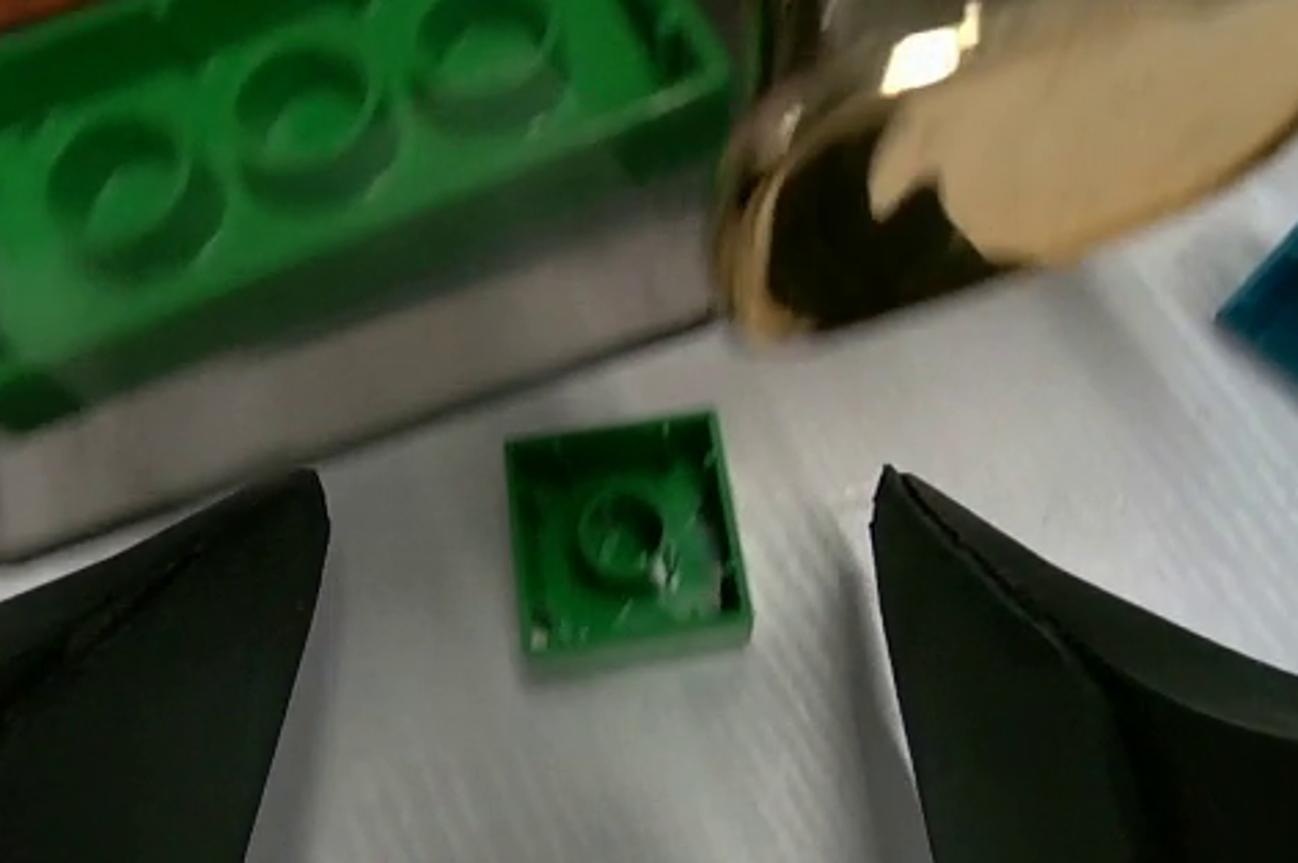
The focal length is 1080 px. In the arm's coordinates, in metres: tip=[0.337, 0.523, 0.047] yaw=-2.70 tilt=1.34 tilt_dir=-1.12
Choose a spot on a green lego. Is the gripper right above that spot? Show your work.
Green lego: at (625, 534)
Going straight down, the gripper lands at: (595, 498)
Error right in the picture ≈ 0.002 m
Error up in the picture ≈ 0.000 m
Picture right, in the arm's axes = (cos(yaw), sin(yaw)) = (cos(-2.70), sin(-2.70)) = (-0.904, -0.427)
Picture up, in the arm's axes = (-sin(yaw), cos(yaw)) = (0.427, -0.904)
Move = error right × picture right + error up × picture up = 0.002 × (-0.904, -0.427) + 0.000 × (0.427, -0.904) = (-0.002, -0.001) m
New position = tip + move = (0.337, 0.523) + (-0.002, -0.001) = (0.335, 0.522) m
Distance to move = √((-0.002)² + (-0.001)²) = 0.002 m
Lined up (within 0.02 m)? 0.002 < 0.02, so yes
